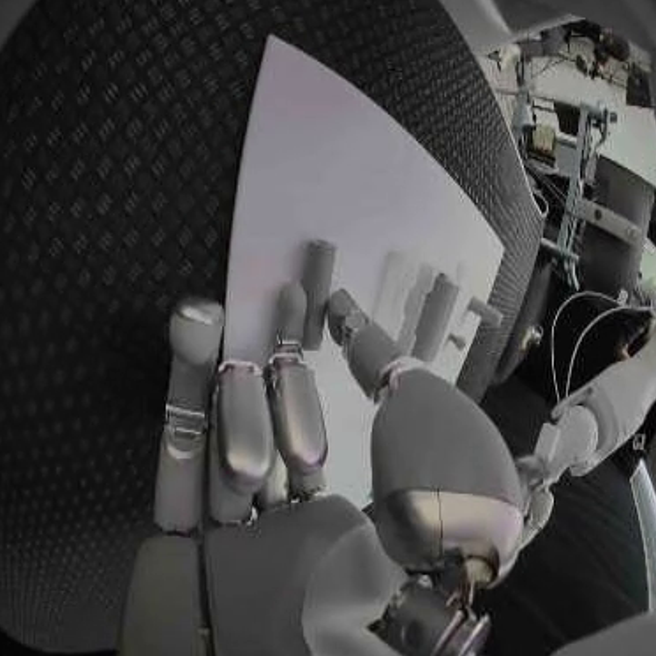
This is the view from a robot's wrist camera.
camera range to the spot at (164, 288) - 9 cm
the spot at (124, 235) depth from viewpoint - 7 cm
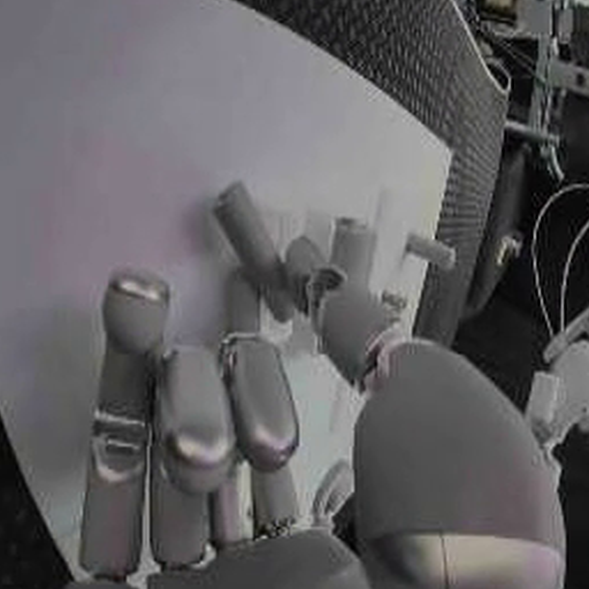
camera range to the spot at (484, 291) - 119 cm
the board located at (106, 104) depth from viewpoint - 8 cm
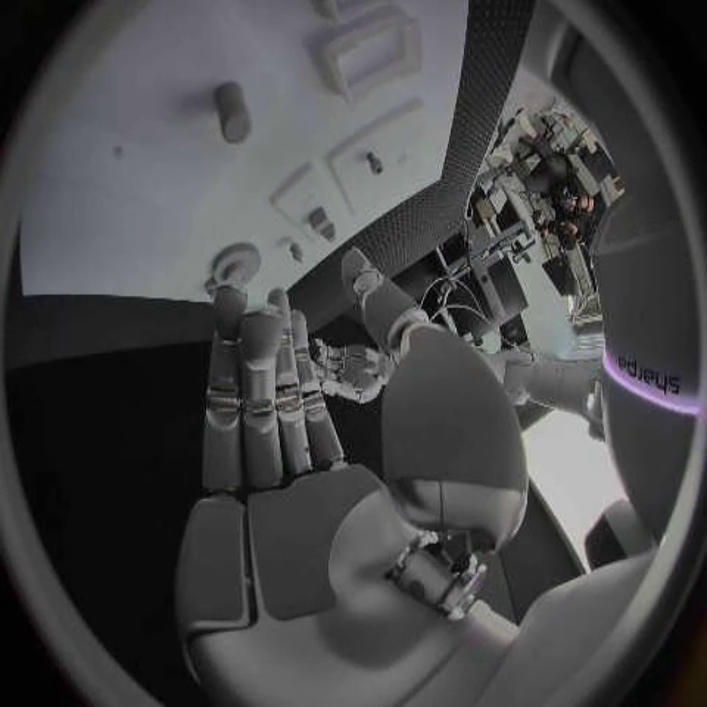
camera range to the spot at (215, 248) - 17 cm
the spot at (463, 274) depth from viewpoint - 113 cm
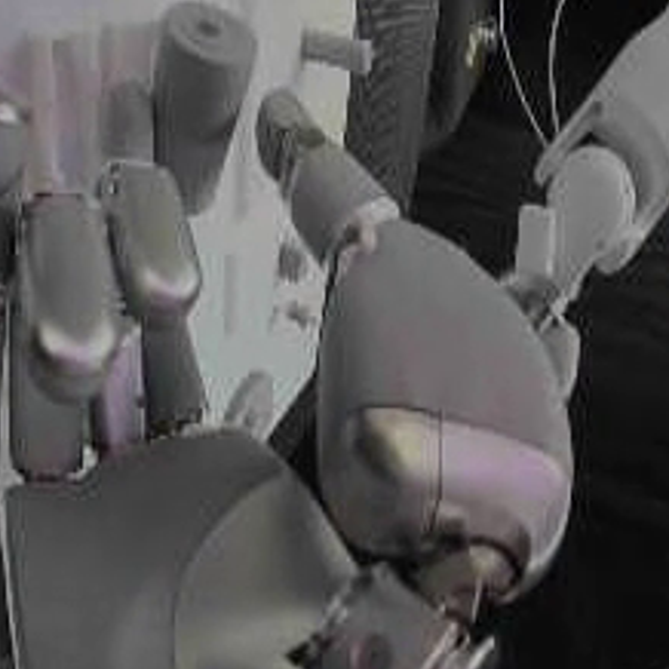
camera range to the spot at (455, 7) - 104 cm
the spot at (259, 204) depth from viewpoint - 24 cm
